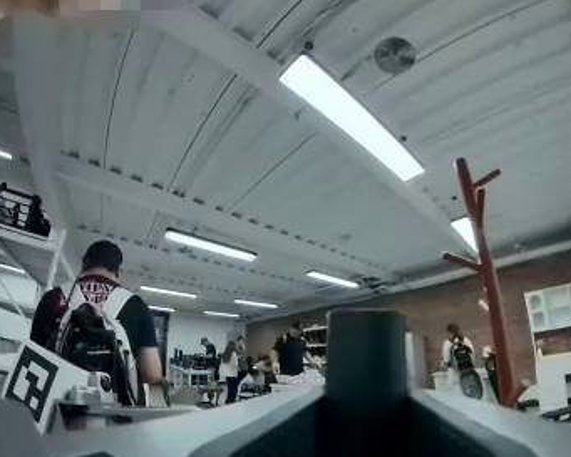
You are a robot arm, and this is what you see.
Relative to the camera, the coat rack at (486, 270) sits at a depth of 1.3 feet.
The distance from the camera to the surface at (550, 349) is 7.1 feet.
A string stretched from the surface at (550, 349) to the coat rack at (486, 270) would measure 14.1 feet.
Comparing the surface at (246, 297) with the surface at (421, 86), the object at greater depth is the surface at (246, 297).
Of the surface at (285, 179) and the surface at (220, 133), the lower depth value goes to the surface at (220, 133).
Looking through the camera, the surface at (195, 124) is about 7.0 feet away.
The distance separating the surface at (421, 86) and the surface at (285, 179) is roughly 5.2 feet.
